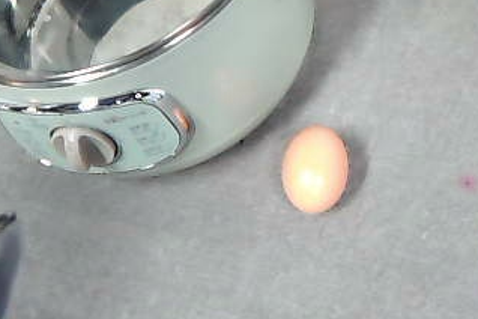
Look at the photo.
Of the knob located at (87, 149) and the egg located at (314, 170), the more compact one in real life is the knob.
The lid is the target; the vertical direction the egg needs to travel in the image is up.
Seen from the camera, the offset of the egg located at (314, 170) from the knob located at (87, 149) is 14 centimeters to the right, 1 centimeter down and 1 centimeter forward.
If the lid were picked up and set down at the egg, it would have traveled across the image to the right.
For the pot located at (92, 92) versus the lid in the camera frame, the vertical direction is down.
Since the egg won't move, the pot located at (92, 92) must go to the right in the image to meet it.
